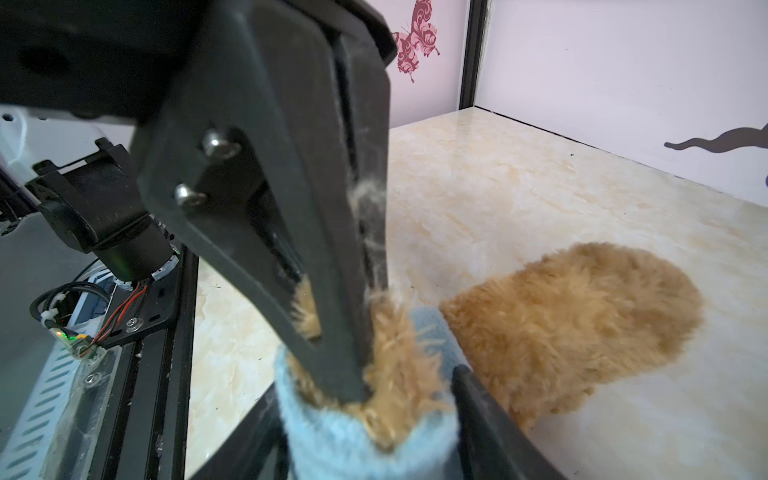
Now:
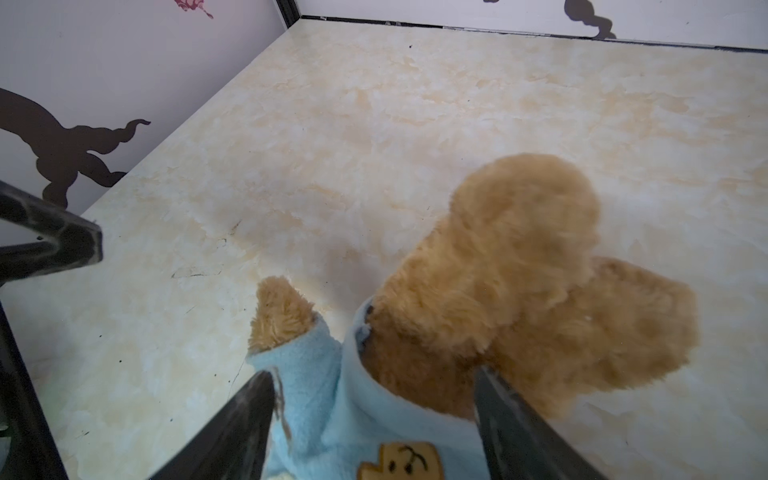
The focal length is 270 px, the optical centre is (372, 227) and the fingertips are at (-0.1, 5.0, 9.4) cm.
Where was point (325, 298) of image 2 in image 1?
[432, 296]
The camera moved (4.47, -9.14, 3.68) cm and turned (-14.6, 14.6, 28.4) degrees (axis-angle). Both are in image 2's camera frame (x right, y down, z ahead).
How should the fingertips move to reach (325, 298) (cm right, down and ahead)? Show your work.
Match in image 1: (432, 296)
Lens distortion: small
Without the rotation = (432, 296) rotated by (14.6, -14.6, -28.4) degrees = (372, 209)
Disparity in y = 209 - 298 = -89 px
Pixels from centre = 209 - 227 = -18 px
Depth = (focal length × move down - pixels from centre × move ahead) / disparity = (270 × (-9.14) - (-18) × 3.68) / (-89) = (-2467.8 - (-66.24)) / (-89) = -2401.56 / (-89) = 27.0 cm
Right of the camera ≈ -4.7 cm
Down from the camera ≈ 6.7 cm
From the fingertips = (right, down, depth) - fingertips = (-4.7, 6.7, 27.0) - (-0.1, 5.0, 9.4) = (-4.6, 1.7, 17.6) cm
Would closing now pinch that exact spot? no
